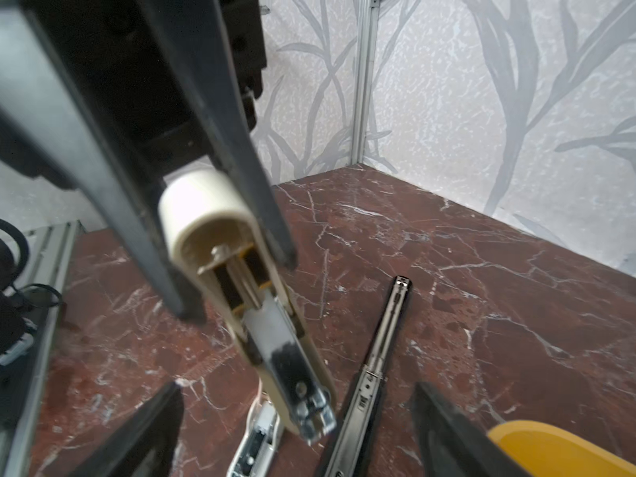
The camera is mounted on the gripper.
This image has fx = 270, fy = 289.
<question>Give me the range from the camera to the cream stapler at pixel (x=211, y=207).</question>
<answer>About 0.057 meters</answer>
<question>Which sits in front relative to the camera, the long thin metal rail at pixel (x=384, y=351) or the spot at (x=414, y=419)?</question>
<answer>The spot at (x=414, y=419)</answer>
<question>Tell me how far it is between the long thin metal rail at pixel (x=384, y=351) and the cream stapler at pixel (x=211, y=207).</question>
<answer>About 0.260 meters</answer>
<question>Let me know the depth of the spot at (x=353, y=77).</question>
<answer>About 0.740 meters</answer>
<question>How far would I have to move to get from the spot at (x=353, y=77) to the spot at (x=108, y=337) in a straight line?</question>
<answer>About 0.761 meters</answer>
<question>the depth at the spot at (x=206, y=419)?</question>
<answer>About 0.237 meters</answer>
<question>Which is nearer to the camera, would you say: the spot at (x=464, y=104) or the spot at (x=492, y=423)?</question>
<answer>The spot at (x=492, y=423)</answer>
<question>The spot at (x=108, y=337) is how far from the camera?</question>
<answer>About 0.300 meters</answer>
